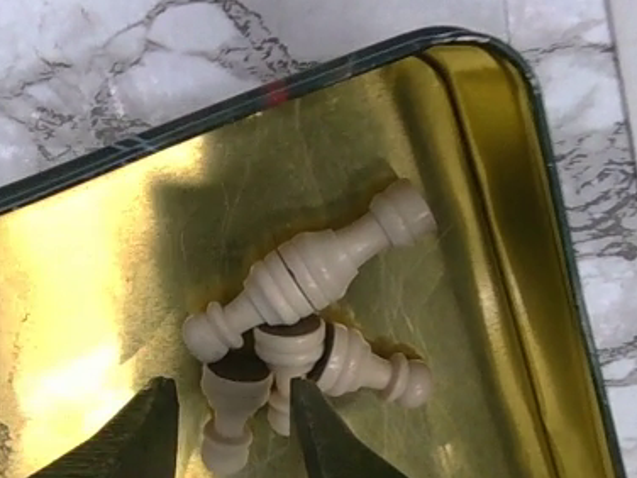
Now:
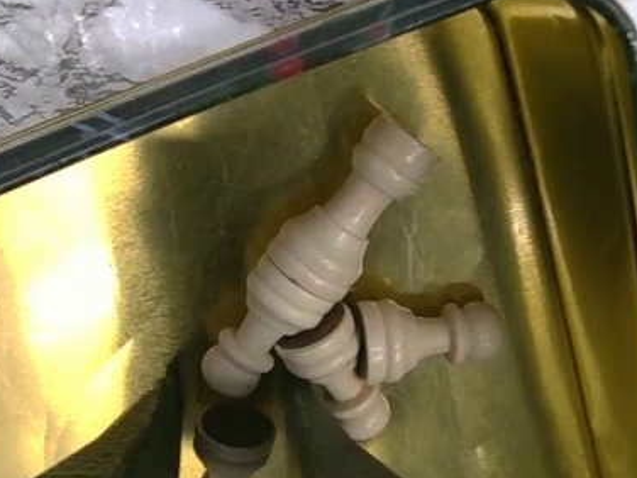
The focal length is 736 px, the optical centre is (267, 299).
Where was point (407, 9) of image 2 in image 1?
[364, 56]
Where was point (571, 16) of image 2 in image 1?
[493, 66]
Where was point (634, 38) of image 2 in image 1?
[531, 77]
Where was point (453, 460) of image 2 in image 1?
[426, 457]
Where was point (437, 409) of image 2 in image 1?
[410, 409]
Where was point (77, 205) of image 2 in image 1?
[102, 228]
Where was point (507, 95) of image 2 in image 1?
[458, 137]
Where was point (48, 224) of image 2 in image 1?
[77, 244]
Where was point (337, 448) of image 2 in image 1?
on the gripper
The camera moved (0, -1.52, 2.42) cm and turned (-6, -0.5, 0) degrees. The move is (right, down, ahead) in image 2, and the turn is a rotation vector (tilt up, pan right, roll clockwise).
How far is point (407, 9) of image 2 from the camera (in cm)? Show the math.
Same point in image 1: (364, 56)
Lens distortion: small
With the camera's turn undone = (364, 56) rotated by (6, 0.5, 0) degrees = (375, -33)
Parallax in y = -33 - 9 = -42 px
Pixels from centre = -33 - 299 = -332 px
Depth = (focal length · move down - pixels from centre · move ahead) / parallax = (736 · (-1.52) - (-332) · 2.42) / (-42) = (-1118.72 - (-803.44)) / (-42) = -315.28 / (-42) = 7.5 cm
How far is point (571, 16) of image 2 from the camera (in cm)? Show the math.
Same point in image 1: (493, 66)
Lens distortion: small
With the camera's turn undone = (493, 66) rotated by (6, 0.5, 0) degrees = (509, -23)
Parallax in x = 509 - 571 = -62 px
Pixels from centre = 509 - 267 = 242 px
Depth = (focal length · move right - pixels from centre · move ahead) / parallax = (736 · 0 - 242 · 2.42) / (-62) = (0 - 585.64) / (-62) = -585.64 / (-62) = 9.4 cm
